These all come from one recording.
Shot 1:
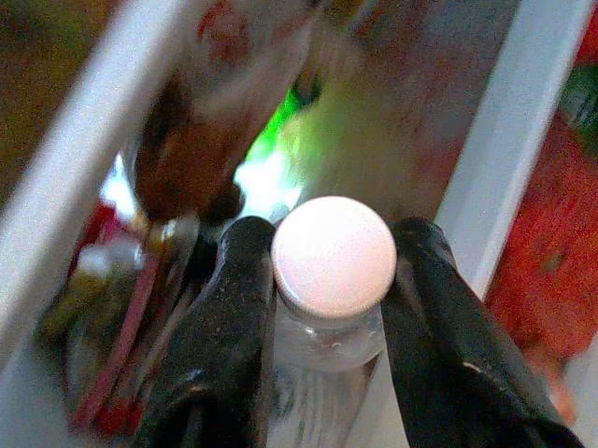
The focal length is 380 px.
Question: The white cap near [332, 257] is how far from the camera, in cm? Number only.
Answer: 8.1

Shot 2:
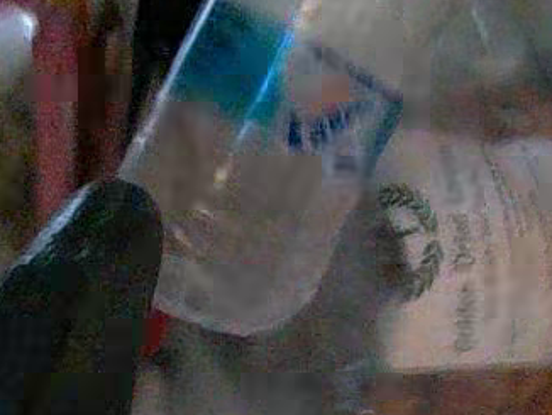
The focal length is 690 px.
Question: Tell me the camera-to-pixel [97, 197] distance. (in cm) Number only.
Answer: 9.5

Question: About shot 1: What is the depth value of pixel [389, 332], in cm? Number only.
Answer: 8.5

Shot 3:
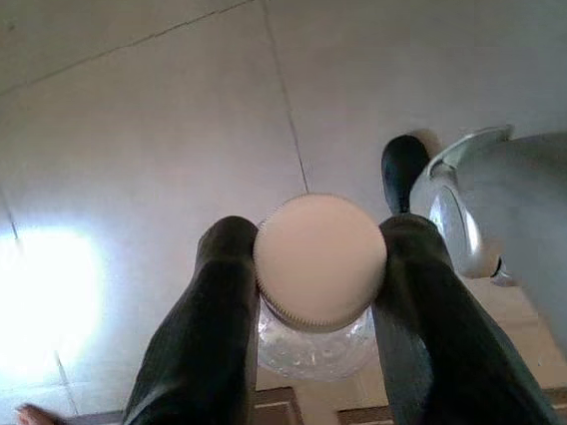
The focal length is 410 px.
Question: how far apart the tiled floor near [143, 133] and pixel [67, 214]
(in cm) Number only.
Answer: 22.6

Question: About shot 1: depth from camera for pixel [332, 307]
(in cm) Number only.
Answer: 7.8

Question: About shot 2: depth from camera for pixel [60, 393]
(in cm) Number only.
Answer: 6.7

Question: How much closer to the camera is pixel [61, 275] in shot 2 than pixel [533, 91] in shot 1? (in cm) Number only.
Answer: 11.4

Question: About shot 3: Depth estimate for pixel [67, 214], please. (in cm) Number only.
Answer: 76.6

